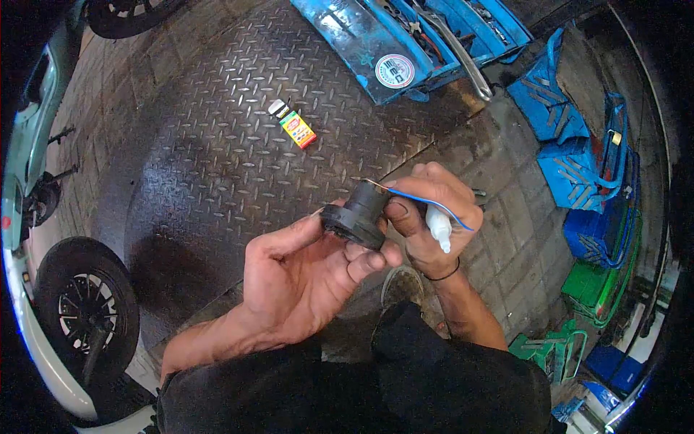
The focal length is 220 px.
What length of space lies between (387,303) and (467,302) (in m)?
0.260

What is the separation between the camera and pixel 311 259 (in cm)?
19.5

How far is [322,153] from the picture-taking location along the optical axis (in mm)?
462

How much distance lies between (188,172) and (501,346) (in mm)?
747

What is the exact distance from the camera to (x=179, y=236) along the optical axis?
0.457 m

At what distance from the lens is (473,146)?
0.479 meters

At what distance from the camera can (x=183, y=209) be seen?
45.7 centimetres

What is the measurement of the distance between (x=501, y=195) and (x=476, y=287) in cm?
26.6

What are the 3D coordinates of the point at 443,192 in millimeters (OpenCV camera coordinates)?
(73, -16, 156)

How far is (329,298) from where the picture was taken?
17.6 cm

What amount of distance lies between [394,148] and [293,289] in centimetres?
39.1

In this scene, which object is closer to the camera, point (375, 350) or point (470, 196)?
point (470, 196)

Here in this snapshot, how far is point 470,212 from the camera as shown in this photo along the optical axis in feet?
0.542

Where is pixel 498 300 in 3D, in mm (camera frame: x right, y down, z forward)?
(482, 268, 547)

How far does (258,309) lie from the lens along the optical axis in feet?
0.501

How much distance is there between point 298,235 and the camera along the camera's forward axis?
160 millimetres

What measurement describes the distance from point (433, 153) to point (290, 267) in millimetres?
431

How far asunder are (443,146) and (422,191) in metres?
0.390

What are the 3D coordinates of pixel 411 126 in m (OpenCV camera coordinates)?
(0.149, -0.201, 0.463)
